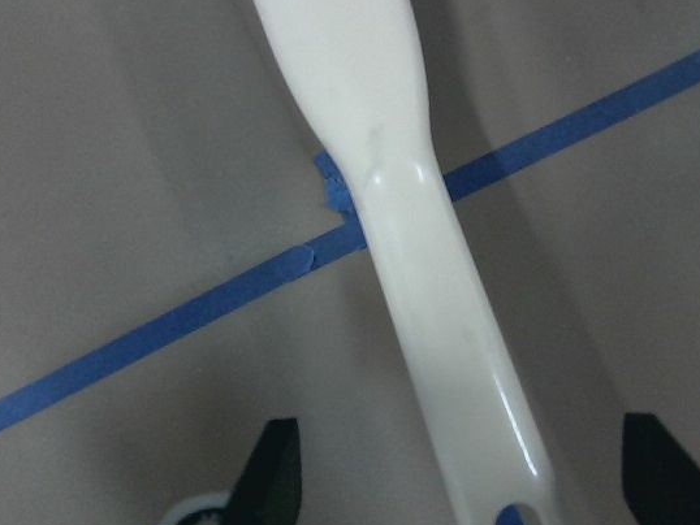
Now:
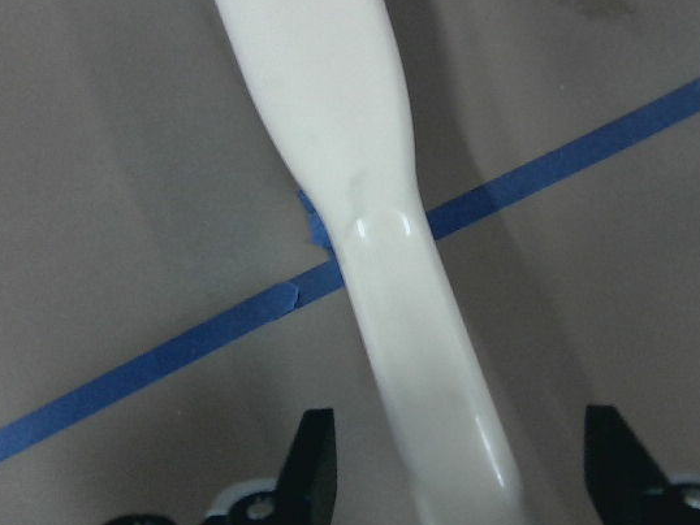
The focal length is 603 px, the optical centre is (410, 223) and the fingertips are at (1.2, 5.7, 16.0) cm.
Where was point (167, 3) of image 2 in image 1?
out of view
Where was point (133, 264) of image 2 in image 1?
[155, 227]
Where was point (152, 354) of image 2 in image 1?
[174, 313]
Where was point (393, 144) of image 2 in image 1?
[410, 101]
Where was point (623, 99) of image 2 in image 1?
[626, 70]
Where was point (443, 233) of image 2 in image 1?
[454, 197]
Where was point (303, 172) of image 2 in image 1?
[323, 126]
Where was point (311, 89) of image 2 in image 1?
[333, 49]
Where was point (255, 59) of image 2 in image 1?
[277, 18]
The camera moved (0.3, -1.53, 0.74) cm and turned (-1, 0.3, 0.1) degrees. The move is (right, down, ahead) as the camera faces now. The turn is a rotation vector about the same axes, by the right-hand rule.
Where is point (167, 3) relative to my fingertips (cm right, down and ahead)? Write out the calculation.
Same point in image 1: out of view, so can't triangulate
Estimated depth ≈ 19.2 cm
Right of the camera = (x − centre x) × depth / focal length = (167 − 410) × 19.2 / 603 = -7.7 cm
Down from the camera = (y − centre y) × depth / focal length = (3 − 223) × 19.2 / 603 = -7.0 cm
Offset = (right, down, depth) − fingertips = (-7.7, -7.0, 19.2) − (1.2, 5.7, 16.0) = (-8.9, -12.7, 3.2) cm
Would closing now pinch that exact spot? no
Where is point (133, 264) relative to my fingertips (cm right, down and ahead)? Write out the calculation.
Same point in image 1: (155, 227)
Lens distortion: small
Corrected for the turn = (155, 227) rotated by (1, -0.3, -0.1) degrees = (151, 217)
Shift in y = 217 − 264 = -47 px
Pixels from centre = 217 − 223 = -6 px
Depth = (focal length × move down − pixels from centre × move ahead) / shift = (603 × (-1.53) − (-6) × 0.74) / (-47) = (-922.59 − (-4.44)) / (-47) = -918.15 / (-47) = 19.5 cm
Right of the camera = (x − centre x) × depth / focal length = (133 − 410) × 19.5 / 603 = -9.0 cm
Down from the camera = (y − centre y) × depth / focal length = (264 − 223) × 19.5 / 603 = 1.3 cm
Offset = (right, down, depth) − fingertips = (-9.0, 1.3, 19.5) − (1.2, 5.7, 16.0) = (-10.2, -4.4, 3.5) cm
Would closing now pinch that exact spot? no
